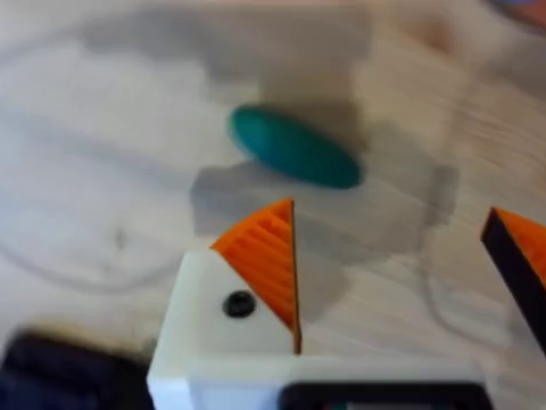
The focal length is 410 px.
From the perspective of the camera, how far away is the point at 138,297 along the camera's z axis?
0.29 m

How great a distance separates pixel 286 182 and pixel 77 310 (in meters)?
0.17

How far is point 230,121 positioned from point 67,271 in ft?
0.48

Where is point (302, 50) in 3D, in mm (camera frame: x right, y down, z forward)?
(18, -94, 254)

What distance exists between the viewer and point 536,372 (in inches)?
14.19

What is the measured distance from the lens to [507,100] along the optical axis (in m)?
0.28

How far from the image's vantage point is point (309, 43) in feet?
0.83

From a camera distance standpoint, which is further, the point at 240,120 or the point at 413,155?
the point at 413,155

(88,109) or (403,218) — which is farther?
(403,218)

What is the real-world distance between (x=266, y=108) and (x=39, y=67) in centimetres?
13.1

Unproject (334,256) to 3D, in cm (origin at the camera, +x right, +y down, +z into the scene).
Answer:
(4.5, 3.8, 29.8)

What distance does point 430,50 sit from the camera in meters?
0.26

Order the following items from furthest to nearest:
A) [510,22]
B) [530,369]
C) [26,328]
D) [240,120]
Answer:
[530,369], [26,328], [510,22], [240,120]

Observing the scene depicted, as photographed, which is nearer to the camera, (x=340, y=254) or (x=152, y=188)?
(x=152, y=188)

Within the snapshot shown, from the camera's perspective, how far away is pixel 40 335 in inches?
11.34

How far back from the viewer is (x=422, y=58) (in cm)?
26.5

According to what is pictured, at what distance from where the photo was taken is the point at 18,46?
0.773 ft

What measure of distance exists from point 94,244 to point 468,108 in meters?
0.26

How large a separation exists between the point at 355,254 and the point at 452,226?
0.08 m

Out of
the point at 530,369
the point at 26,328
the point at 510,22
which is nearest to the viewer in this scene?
the point at 510,22

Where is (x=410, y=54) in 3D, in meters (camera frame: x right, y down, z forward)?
(0.088, -0.097, 0.263)

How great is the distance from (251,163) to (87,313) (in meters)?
0.15

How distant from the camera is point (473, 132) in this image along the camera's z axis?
28.3 centimetres
